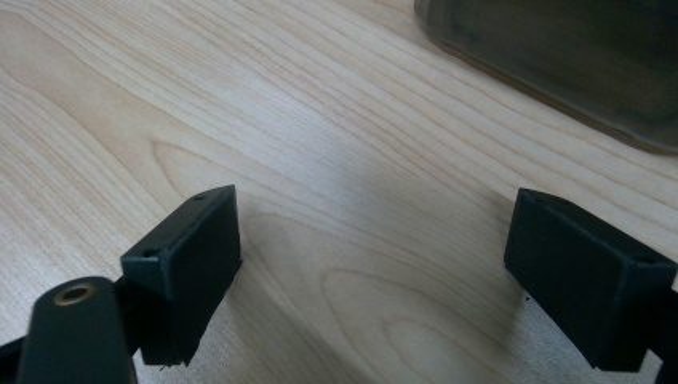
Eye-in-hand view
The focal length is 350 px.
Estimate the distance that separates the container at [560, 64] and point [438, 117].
2.1 in

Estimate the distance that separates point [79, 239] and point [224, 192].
2.2 in

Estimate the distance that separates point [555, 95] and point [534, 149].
1.1 in

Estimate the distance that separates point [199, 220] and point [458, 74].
4.4 in

